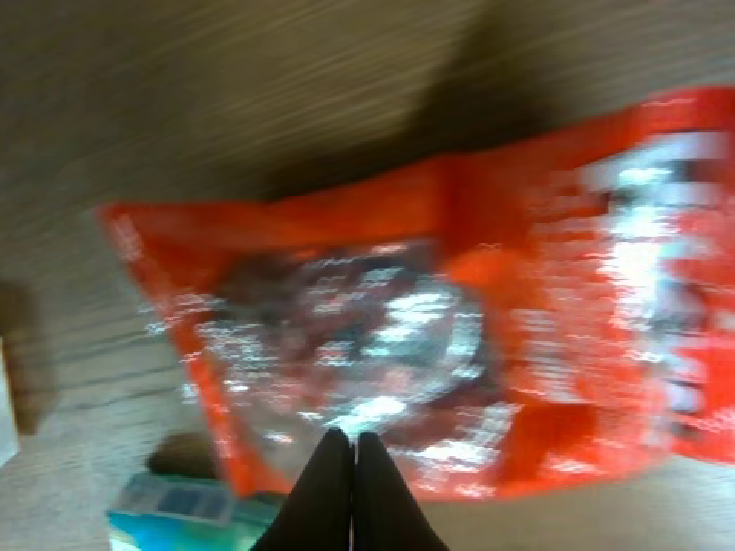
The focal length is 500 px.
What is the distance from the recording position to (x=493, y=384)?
127 mm

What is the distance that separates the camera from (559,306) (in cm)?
11.4

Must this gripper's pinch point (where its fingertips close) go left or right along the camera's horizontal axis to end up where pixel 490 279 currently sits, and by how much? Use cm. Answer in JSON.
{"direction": "right", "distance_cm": 3.2}

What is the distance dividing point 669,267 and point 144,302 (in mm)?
152

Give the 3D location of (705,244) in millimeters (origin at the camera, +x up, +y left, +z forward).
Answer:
(7, -71, 107)

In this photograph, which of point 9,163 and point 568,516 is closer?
point 9,163

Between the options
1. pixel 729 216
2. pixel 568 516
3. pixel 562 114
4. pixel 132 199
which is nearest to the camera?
pixel 729 216

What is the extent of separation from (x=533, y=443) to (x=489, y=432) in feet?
0.04

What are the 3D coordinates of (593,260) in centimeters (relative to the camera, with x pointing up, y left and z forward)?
(0.3, -4.8, 10.8)

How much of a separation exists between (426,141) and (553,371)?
67 mm

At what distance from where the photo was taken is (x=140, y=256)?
12.1 cm

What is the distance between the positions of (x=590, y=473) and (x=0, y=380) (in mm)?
202

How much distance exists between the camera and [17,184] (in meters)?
0.15

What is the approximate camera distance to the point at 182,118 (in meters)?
0.14

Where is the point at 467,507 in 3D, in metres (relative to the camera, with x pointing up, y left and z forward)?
(-0.083, -0.036, 0.178)

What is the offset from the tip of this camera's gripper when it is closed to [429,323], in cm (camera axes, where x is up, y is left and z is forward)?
(2.3, -1.9, 2.7)

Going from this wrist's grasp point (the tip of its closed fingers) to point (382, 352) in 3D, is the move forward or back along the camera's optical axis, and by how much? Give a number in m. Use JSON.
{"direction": "forward", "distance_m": 0.031}

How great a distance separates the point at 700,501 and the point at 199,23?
211mm

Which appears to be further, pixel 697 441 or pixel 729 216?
pixel 697 441

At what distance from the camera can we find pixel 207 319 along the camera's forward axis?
127 mm

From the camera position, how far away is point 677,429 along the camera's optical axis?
0.13 meters

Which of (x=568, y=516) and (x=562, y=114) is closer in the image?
(x=562, y=114)

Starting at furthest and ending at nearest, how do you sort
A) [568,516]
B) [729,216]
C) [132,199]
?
[568,516] > [132,199] > [729,216]

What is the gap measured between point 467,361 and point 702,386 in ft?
0.19

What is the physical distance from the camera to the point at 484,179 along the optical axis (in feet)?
0.36

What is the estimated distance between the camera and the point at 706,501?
0.17m

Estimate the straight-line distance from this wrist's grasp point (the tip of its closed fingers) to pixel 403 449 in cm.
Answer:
4.5
